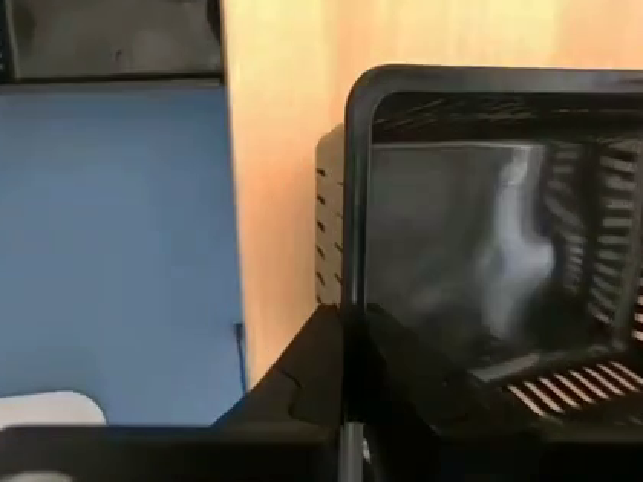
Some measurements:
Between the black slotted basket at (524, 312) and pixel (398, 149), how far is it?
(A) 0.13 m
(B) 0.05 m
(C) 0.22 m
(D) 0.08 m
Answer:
D
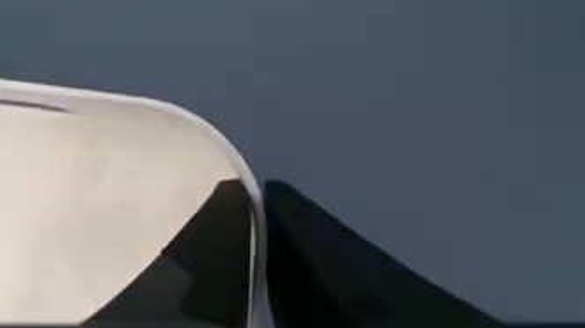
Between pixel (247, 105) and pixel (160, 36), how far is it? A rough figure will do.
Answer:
0.04 m
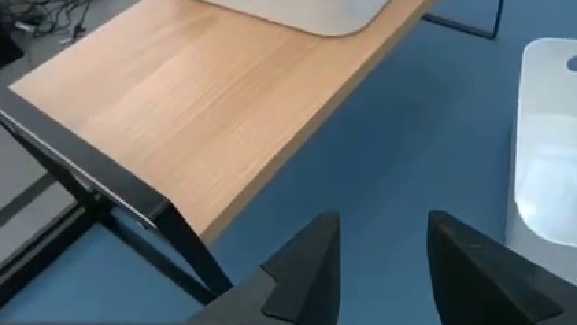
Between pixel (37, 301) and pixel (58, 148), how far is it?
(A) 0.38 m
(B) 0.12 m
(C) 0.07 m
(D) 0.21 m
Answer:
D
